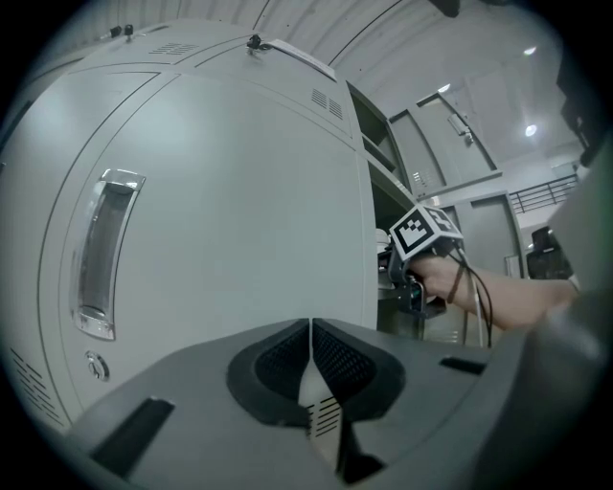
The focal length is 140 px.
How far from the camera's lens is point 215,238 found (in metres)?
0.08

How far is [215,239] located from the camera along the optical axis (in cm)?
8.2

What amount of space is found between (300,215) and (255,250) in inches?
1.90

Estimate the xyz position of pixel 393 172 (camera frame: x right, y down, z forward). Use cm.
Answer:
(32.5, -27.7, 46.9)

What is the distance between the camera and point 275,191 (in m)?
0.11

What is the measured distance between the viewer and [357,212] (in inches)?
6.55

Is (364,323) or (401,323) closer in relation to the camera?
(364,323)

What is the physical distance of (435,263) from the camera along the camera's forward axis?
0.545 feet

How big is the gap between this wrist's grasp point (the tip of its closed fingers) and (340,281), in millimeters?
37

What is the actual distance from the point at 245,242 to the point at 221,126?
0.11 meters

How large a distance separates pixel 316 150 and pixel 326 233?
101 millimetres

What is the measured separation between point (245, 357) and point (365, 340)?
0.203 feet

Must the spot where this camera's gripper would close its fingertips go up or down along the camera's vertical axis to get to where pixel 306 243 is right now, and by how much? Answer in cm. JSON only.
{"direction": "up", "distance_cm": 5.5}

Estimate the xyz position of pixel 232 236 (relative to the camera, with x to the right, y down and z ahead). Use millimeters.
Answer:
(-49, -6, 88)

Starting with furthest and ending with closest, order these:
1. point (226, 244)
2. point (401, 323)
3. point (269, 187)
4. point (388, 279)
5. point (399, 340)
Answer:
point (401, 323) → point (388, 279) → point (269, 187) → point (226, 244) → point (399, 340)

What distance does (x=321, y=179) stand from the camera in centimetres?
14.3

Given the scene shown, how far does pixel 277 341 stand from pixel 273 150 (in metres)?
0.15

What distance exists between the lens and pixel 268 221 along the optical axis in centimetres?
10.4

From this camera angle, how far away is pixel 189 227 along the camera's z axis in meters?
0.07

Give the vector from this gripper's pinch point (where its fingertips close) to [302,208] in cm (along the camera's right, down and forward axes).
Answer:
(-1.3, -8.6, 1.3)

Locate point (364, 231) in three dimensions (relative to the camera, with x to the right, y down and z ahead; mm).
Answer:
(68, -17, 167)

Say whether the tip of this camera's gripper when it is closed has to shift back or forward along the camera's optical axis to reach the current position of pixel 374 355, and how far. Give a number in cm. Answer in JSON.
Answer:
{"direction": "back", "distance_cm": 5.7}

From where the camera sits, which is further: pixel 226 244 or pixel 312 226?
pixel 312 226

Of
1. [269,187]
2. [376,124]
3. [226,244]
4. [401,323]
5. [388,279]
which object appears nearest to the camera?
[226,244]

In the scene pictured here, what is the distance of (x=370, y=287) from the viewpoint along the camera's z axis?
15.5cm

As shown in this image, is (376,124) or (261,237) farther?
(376,124)
